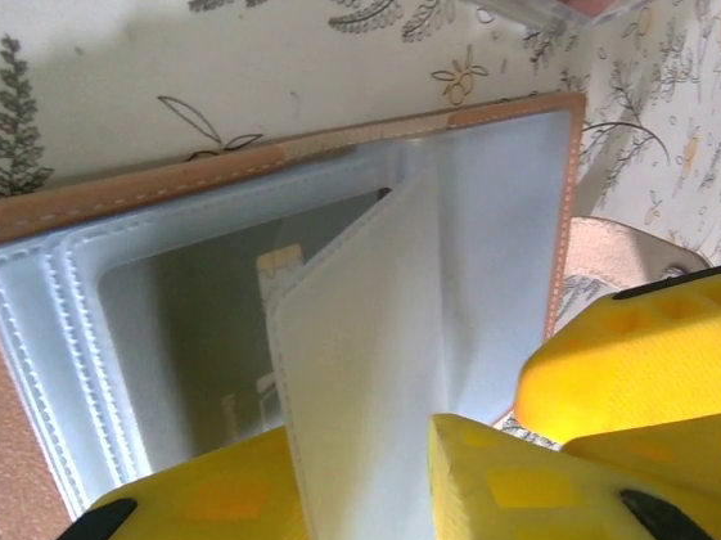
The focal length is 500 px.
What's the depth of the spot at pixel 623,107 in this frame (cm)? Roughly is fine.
17 cm.

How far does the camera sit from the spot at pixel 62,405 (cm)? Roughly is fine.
7 cm.

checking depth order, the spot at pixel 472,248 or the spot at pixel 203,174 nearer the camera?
The spot at pixel 203,174.

